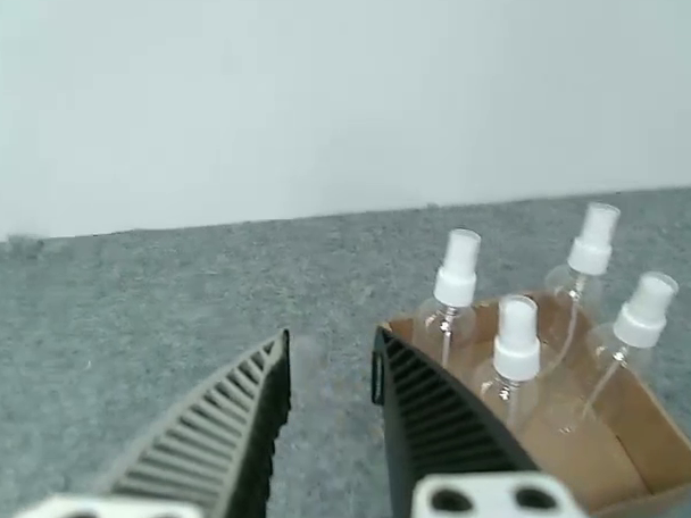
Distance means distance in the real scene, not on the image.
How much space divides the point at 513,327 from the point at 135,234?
1.130 feet

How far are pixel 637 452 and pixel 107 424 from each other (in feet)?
1.12

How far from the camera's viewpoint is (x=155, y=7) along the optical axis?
0.39 metres

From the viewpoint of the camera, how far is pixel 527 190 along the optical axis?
53.8cm

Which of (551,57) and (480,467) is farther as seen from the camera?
(551,57)

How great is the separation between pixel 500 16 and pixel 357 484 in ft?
1.23

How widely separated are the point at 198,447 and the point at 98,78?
0.41m

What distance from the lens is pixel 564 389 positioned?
36.3 cm

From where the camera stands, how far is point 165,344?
38.0 cm

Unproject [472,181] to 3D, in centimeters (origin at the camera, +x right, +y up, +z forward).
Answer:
(13.1, 8.0, 52.9)

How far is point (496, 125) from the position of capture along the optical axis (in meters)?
0.49

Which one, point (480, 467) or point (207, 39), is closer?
point (480, 467)

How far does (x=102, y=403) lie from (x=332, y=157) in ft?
0.94

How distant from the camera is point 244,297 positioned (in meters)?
0.41

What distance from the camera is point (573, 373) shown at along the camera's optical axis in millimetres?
369

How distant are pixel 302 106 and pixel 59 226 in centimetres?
26.1

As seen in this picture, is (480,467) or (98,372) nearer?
(480,467)

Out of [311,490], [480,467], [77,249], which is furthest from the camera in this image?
[77,249]

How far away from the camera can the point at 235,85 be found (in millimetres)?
431

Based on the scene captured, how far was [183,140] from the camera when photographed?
457 millimetres

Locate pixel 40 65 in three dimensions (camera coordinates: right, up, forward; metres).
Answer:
(-0.238, 0.151, 0.401)

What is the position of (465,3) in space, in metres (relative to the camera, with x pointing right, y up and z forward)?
(0.096, 0.205, 0.413)

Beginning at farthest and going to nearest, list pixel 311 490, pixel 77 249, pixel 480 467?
pixel 77 249 > pixel 311 490 > pixel 480 467
